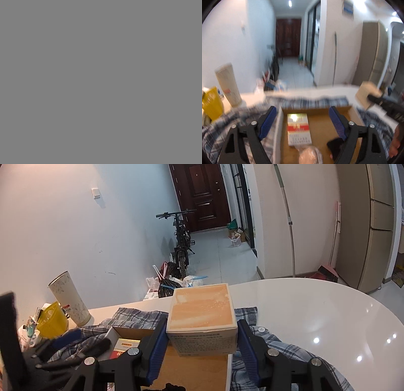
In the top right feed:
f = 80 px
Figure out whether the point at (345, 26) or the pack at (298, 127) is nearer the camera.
pack at (298, 127)
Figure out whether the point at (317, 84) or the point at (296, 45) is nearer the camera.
point at (317, 84)
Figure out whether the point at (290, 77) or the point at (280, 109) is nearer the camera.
point at (280, 109)
